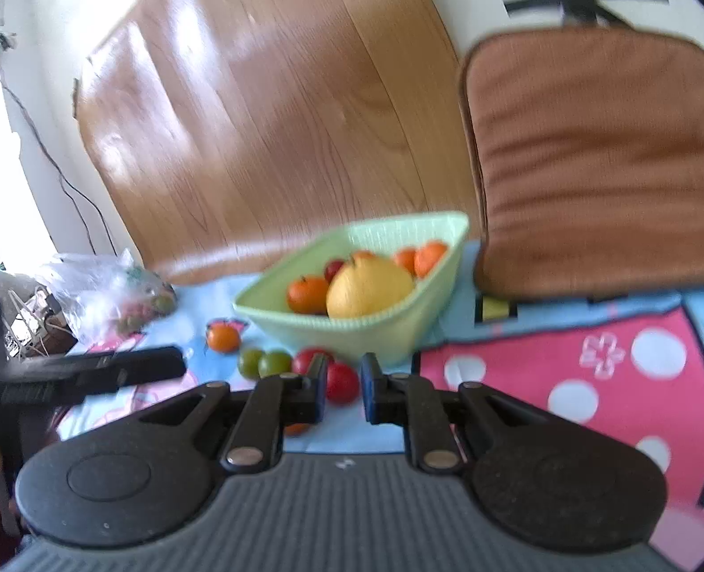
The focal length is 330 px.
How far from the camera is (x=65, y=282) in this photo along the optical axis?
1.355ft

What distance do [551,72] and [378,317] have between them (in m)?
0.313

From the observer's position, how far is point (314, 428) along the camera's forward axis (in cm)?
19.5

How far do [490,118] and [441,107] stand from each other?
0.192 ft

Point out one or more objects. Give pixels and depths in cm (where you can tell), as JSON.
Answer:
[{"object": "clear plastic bag", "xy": [101, 291]}, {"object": "small red fruit", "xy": [342, 383], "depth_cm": 20.2}]

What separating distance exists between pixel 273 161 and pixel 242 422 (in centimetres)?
43.2

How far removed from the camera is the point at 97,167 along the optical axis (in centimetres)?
58.4

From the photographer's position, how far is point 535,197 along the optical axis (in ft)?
1.057

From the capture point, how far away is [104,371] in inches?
7.16

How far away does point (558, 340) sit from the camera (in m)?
0.183

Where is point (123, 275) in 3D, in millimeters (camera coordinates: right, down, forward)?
(-400, -17, 482)

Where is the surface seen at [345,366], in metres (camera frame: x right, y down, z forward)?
(-0.004, 0.052, 0.208)

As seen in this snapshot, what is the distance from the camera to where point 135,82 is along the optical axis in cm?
42.0

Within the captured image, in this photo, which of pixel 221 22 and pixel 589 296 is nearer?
pixel 589 296

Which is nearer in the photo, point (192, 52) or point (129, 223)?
point (192, 52)

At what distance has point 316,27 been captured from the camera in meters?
0.296

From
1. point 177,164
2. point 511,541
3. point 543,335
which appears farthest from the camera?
point 177,164

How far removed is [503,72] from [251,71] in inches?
12.23
